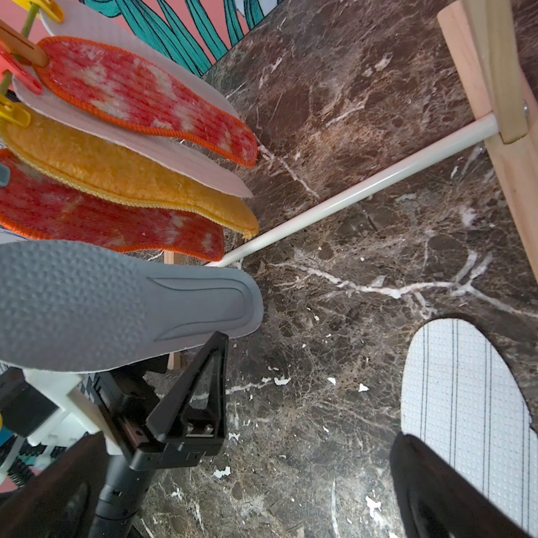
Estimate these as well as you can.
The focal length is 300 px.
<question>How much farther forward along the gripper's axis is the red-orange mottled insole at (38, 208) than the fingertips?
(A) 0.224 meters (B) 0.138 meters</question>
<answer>B</answer>
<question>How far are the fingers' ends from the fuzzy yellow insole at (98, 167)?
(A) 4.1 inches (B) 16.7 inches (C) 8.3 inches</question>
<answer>C</answer>
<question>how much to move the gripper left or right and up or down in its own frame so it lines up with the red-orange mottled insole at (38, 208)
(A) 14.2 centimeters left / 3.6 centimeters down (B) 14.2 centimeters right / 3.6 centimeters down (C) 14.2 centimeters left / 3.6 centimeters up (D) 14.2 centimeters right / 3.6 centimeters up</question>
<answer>C</answer>
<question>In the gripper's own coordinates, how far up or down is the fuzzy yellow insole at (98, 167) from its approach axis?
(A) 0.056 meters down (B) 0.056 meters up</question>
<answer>B</answer>
